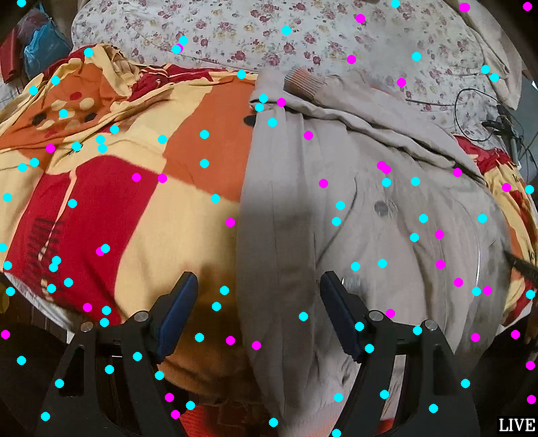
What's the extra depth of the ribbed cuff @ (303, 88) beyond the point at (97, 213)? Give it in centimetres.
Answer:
Around 9.3 cm
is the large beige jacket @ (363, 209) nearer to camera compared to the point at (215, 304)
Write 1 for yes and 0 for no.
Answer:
0
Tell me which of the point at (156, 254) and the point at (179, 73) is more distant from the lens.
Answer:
The point at (179, 73)
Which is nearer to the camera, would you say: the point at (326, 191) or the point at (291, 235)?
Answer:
The point at (291, 235)
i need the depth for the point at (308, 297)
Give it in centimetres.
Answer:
Around 11.8 cm
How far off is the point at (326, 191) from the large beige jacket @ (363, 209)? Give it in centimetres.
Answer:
Around 3.5 cm
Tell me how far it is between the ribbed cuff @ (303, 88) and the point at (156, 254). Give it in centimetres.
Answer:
Around 25.8 cm
